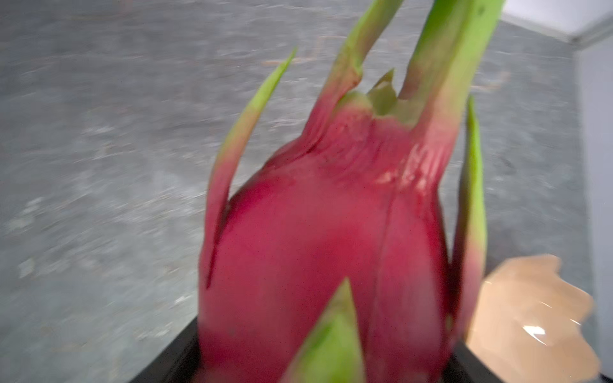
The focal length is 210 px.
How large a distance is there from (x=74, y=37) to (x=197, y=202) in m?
0.242

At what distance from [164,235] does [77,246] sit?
9.0cm

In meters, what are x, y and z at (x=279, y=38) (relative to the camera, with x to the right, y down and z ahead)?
(-0.045, -0.216, 0.331)

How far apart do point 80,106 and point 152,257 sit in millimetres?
194

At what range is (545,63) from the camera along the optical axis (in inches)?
18.36

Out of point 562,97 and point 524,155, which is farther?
point 562,97

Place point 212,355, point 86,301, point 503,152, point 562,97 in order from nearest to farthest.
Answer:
1. point 212,355
2. point 86,301
3. point 503,152
4. point 562,97

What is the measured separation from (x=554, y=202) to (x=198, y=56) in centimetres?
69.6

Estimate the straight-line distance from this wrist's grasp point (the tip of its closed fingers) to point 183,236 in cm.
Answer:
24.4

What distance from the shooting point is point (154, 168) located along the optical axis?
0.276 m

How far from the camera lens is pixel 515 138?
0.426 metres

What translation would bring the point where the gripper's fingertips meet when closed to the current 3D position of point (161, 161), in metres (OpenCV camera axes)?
(-0.190, -0.084, 0.184)

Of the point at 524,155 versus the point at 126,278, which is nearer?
the point at 126,278

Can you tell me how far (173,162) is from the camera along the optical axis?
0.925 feet

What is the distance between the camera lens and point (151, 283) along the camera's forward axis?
26.5 cm

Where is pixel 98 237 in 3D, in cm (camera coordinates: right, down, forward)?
(-25.2, 5.5, 25.6)

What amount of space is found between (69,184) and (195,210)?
0.142 m

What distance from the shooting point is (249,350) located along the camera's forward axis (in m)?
0.053

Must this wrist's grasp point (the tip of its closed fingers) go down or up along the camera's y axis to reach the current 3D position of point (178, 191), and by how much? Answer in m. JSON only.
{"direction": "up", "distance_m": 0.048}

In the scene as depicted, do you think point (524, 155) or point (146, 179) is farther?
point (524, 155)

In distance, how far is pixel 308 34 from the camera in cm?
34.2

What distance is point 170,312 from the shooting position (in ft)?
0.874

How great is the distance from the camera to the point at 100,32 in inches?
10.84

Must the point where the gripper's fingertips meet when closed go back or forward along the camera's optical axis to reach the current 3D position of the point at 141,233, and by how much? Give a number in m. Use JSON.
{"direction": "forward", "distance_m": 0.173}

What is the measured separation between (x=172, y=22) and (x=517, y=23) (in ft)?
2.211

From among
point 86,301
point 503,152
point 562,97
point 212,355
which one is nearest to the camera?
point 212,355

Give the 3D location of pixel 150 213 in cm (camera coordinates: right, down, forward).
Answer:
(-19.9, 3.0, 27.1)
